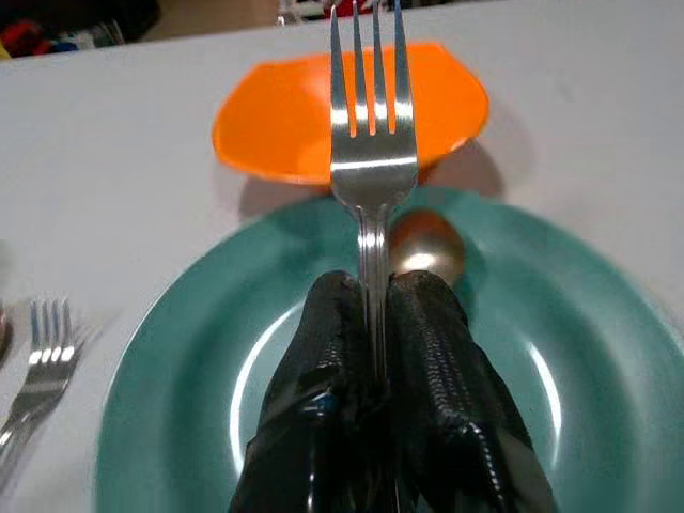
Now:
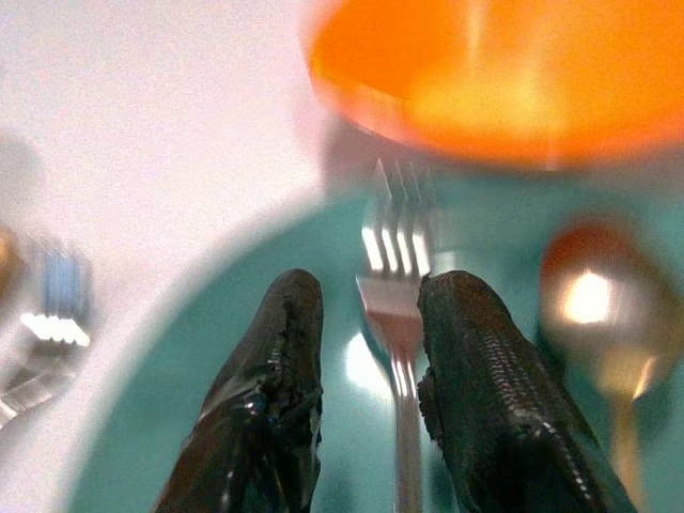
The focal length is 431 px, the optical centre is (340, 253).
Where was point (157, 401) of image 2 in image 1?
[133, 376]
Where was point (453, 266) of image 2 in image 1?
hidden
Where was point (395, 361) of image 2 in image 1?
hidden
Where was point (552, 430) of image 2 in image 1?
on the gripper
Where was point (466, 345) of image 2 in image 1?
on the gripper
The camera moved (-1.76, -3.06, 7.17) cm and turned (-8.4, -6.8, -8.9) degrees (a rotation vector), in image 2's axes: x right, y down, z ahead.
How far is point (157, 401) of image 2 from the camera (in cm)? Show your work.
In image 1: (133, 376)
Lens distortion: small
Without the rotation = (133, 376) rotated by (8.4, 6.8, 8.9) degrees = (186, 279)
Shift in y = 279 − 401 = -122 px
Pixels from centre = 279 − 253 = 26 px
Depth = (focal length × move down − pixels from centre × move ahead) ÷ shift = (431 × (-3.06) − 26 × 7.17) ÷ (-122) = (-1318.86 − 186.42) ÷ (-122) = -1505.28 ÷ (-122) = 12.3 cm
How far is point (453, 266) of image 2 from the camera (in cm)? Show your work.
In image 1: hidden, so can't triangulate
Estimated depth ≈ 14.1 cm
